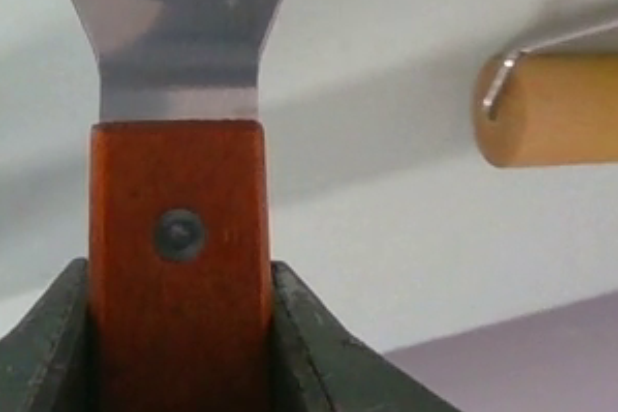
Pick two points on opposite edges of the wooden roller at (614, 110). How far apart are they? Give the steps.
Actual size ≈ 3.8 cm
Endpoints: (612, 55), (617, 160)
Apparent size = √((617 - 612)² + (160 - 55)²) = 105 px
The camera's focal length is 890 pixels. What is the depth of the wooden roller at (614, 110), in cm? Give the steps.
Distance = focal length × actual size / apparent size = 890 × 3.8 / 105 = 32.2 cm
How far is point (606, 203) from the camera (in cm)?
43.3
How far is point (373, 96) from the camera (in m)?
0.340
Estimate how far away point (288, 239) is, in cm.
41.9
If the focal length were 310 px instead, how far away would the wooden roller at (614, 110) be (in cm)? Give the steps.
Distance = focal length × actual size / apparent size = 310 × 3.8 / 105 = 11.2 cm
